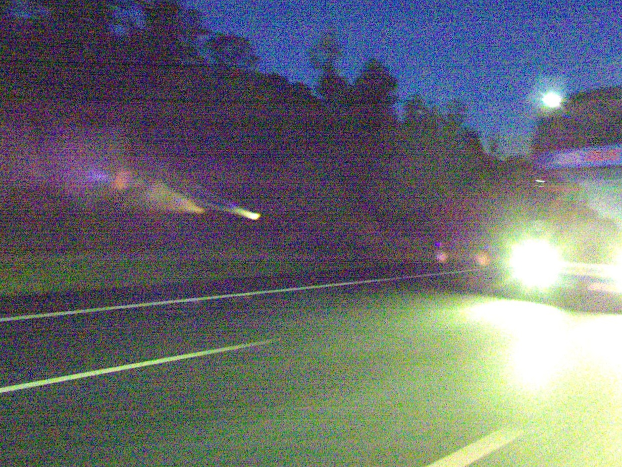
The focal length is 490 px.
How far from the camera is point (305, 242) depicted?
65.1 ft

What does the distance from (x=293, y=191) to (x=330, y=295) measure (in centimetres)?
1478

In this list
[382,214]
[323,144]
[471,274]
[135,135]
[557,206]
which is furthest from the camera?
[323,144]

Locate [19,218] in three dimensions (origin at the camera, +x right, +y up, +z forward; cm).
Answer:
(-885, 44, 1537)

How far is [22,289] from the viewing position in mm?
11928

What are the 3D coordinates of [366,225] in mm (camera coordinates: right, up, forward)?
(2682, 350, 23351)

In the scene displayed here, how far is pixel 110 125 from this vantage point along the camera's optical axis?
24.1 metres

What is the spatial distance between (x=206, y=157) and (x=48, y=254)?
13.3 m

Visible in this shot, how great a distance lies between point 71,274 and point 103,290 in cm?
189

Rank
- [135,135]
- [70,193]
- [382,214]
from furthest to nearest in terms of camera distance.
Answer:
[382,214] > [135,135] > [70,193]

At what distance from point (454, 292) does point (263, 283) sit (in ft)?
15.2

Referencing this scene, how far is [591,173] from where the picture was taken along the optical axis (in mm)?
8896

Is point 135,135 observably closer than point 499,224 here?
Yes

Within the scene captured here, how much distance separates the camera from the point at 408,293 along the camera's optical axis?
34.5 feet

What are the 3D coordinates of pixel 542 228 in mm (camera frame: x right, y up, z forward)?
(4680, 101, 9716)

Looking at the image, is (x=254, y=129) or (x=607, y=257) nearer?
(x=607, y=257)

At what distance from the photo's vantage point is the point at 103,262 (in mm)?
13729

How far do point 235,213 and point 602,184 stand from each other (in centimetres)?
1351

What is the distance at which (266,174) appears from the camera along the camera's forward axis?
1001 inches

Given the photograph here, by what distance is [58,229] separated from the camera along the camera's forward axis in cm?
1520

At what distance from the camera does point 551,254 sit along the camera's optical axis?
955cm

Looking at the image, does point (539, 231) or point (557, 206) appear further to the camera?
point (557, 206)

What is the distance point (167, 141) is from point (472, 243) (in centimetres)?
1507
